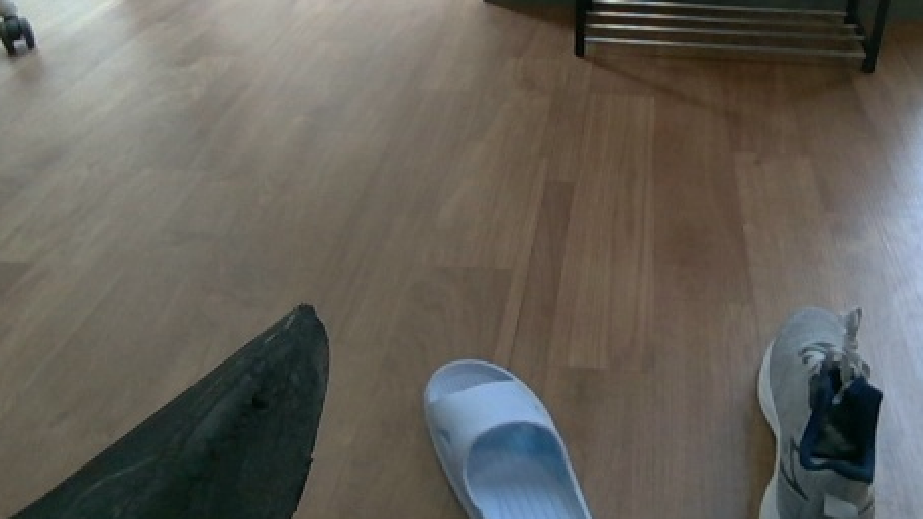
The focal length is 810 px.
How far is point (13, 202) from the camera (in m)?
0.97
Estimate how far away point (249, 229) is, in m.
0.93
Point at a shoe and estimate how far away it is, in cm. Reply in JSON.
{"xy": [821, 404], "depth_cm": 57.0}
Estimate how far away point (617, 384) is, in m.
0.74
